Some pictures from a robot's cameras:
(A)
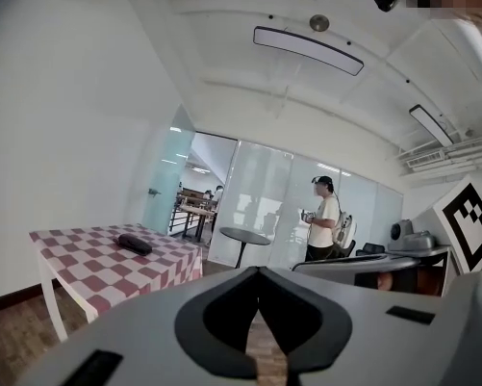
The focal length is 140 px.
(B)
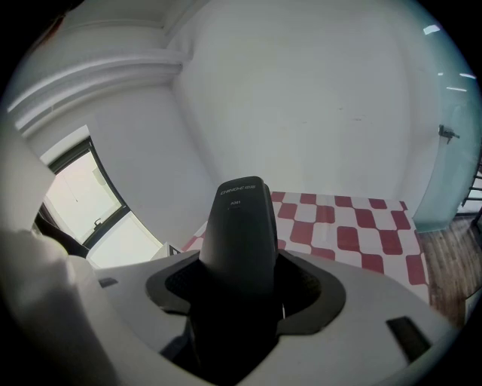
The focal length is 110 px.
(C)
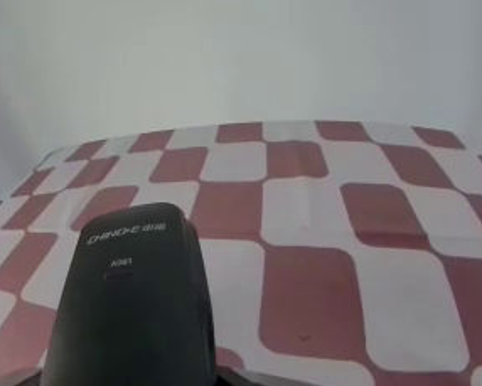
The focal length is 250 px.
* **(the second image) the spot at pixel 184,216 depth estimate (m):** 1.3
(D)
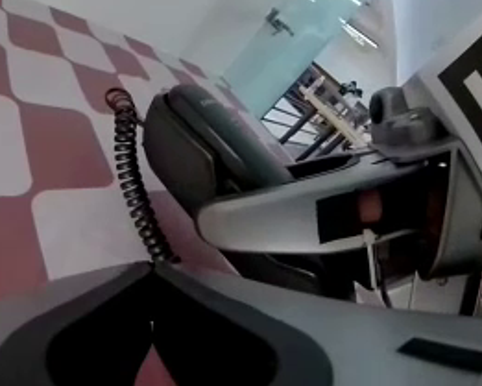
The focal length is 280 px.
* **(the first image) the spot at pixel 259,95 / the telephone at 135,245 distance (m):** 3.2
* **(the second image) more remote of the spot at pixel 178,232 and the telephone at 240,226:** spot at pixel 178,232
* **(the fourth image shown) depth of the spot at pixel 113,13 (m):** 0.8
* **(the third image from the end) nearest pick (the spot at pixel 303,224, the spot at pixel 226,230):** spot at pixel 226,230
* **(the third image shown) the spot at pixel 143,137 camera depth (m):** 0.4
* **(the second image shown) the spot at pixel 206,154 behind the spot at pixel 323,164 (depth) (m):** 0.6
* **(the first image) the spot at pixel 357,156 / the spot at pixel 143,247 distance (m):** 3.8
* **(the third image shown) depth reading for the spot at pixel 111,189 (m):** 0.3
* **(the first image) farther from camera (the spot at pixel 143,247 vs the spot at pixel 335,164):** spot at pixel 335,164
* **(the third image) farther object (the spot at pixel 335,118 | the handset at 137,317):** spot at pixel 335,118
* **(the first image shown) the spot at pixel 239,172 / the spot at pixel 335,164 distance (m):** 2.0
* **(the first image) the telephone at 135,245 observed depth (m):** 0.6
